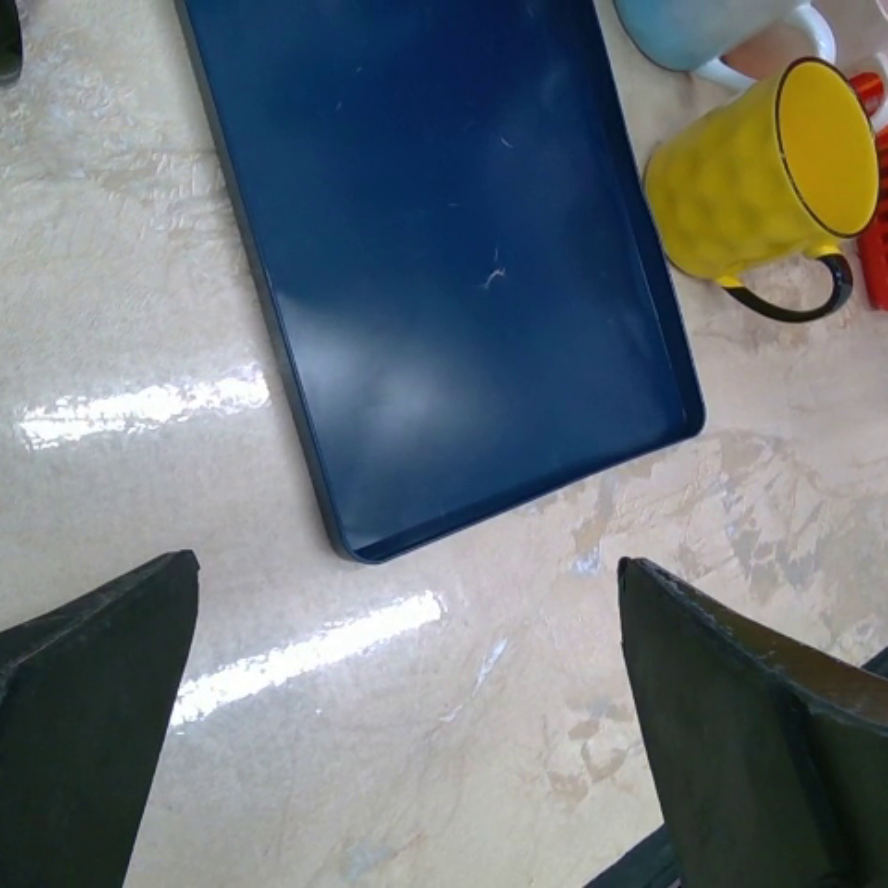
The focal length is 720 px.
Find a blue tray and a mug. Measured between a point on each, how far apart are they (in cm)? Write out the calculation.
Blue tray: pixel (452, 241), depth: about 32.1 cm
Mug: pixel (768, 180), depth: about 32.8 cm
Offset across the image: about 14.9 cm
Depth offset = 32.8 - 32.1 = 0.7 cm
Distance = sqrt(offset across the image^2 + depth offset^2) = sqrt(14.9^2 + 0.7^2) = 14.9 cm
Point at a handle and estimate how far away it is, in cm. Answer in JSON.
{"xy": [842, 272], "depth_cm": 34.9}
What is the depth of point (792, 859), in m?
0.08
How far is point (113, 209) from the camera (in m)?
0.25
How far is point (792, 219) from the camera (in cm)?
33.5
